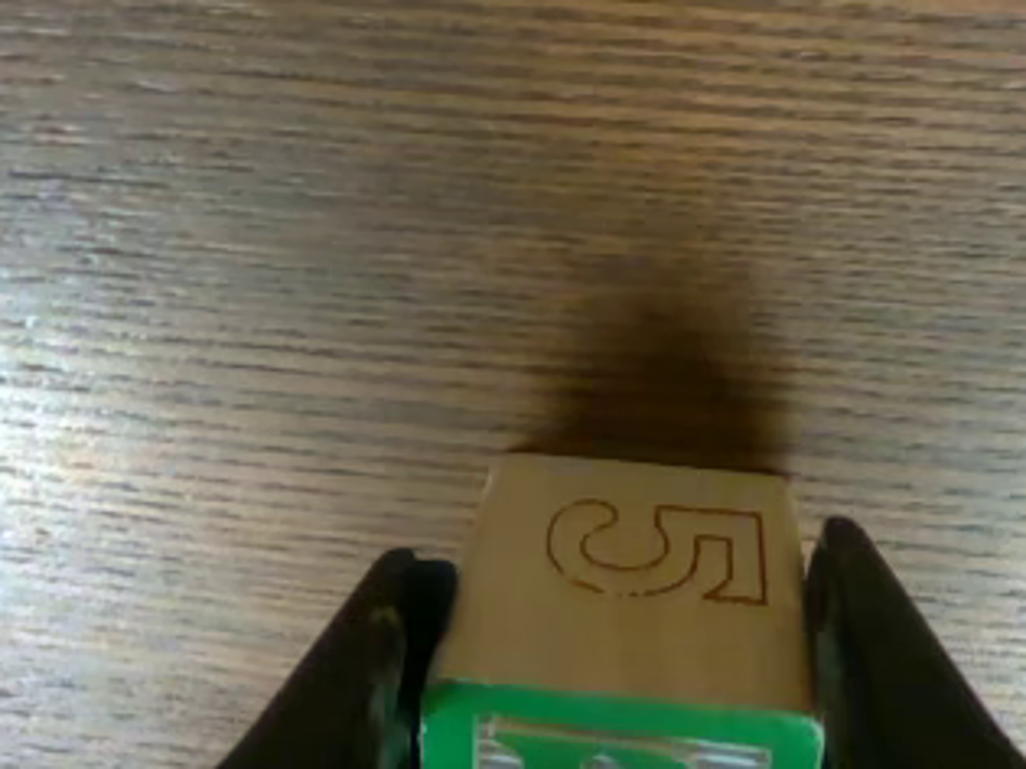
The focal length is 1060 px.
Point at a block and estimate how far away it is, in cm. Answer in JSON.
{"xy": [617, 689], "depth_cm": 7.5}
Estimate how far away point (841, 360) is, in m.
0.10
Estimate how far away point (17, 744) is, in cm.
13.0
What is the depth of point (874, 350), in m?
0.10
